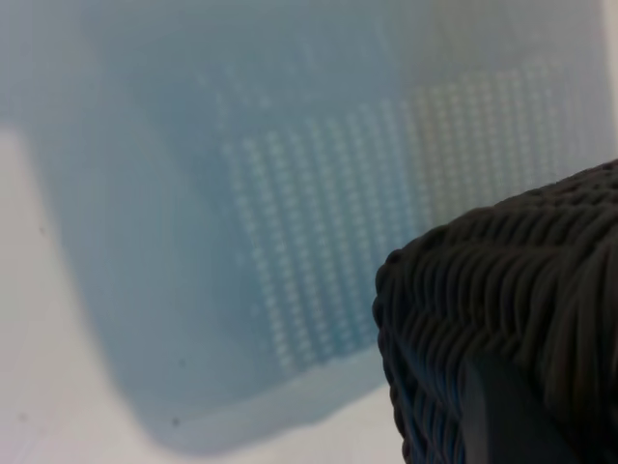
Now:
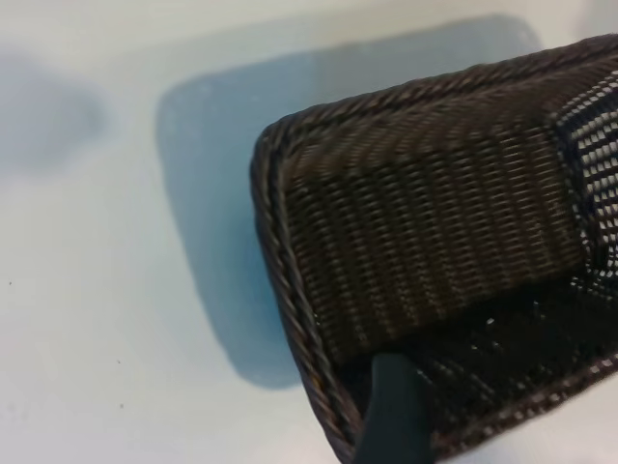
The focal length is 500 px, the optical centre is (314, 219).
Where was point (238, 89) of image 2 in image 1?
[377, 31]
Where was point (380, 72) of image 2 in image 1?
[518, 55]
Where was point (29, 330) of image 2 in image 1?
[66, 308]
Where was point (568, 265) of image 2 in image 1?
out of view
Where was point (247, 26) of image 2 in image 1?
out of view
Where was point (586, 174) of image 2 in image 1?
out of view
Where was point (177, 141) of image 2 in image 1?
[297, 82]
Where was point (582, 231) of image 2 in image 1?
out of view
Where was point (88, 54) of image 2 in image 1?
out of view
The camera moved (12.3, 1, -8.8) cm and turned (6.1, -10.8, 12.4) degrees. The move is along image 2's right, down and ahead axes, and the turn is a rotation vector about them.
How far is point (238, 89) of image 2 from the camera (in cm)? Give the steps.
In image 1: (377, 31)
Lens distortion: small
Corrected for the turn = (377, 31) rotated by (-6.1, 10.8, -12.4) degrees = (435, 65)
Parallax in x = 435 − 238 = 197 px
Pixels from centre = 435 − 314 = 121 px
Depth = (focal length × move right − pixels from centre × move ahead) ÷ parallax = (500 × 12.3 − 121 × (-8.8)) ÷ 197 = (6150 − (-1064.8)) ÷ 197 = 7214.8 ÷ 197 = 36.6 cm
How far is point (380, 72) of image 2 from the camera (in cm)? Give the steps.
In image 1: (518, 55)
Lens distortion: small
Corrected for the turn = (518, 55) rotated by (-6.1, 10.8, -12.4) degrees = (590, 47)
Parallax in x = 590 − 380 = 210 px
Pixels from centre = 590 − 314 = 276 px
Depth = (focal length × move right − pixels from centre × move ahead) ÷ parallax = (500 × 12.3 − 276 × (-8.8)) ÷ 210 = (6150 − (-2428.8)) ÷ 210 = 8578.8 ÷ 210 = 40.9 cm
